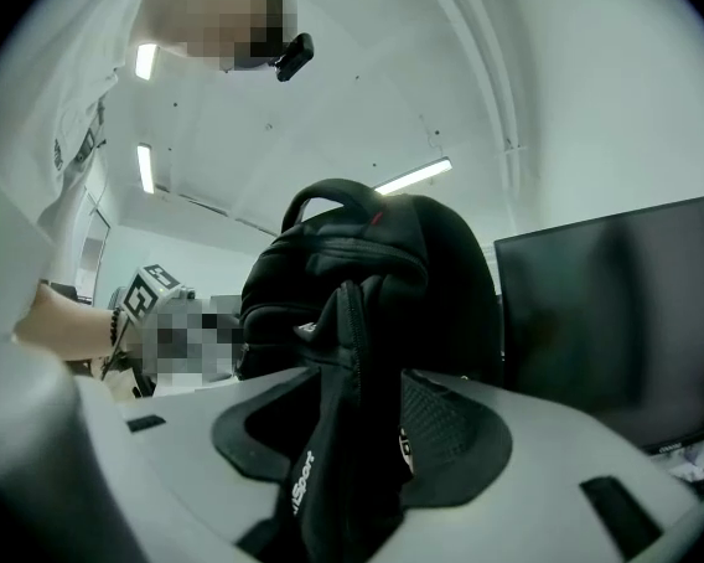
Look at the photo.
[request] please estimate depth for pixel (460, 192)
Answer in meters. Round it. Leave out the unit.
[reply] 2.5
[request] please estimate depth for pixel (440, 150)
Answer in meters. Round it. Leave out the unit.
[reply] 2.1
[request] How far apart are pixel (518, 161) and pixel (381, 139) in real space, point to point? Answer in meters. Round it. Leave out the unit.
[reply] 1.8
[request] Which has the larger distance to the camera, pixel (430, 158) or pixel (518, 161)?
[reply] pixel (430, 158)
[request] Is the gap between the camera and pixel (274, 181) smaller than 4.9 m? Return a boolean.
[reply] true
[request] Estimate depth: pixel (305, 143). Answer in meters. Round it. Leave out the unit.
[reply] 2.3
[request] How far away does pixel (381, 139) sit from the point where this was shot? Answer in meters. Round it. Leave out the unit.
[reply] 2.2
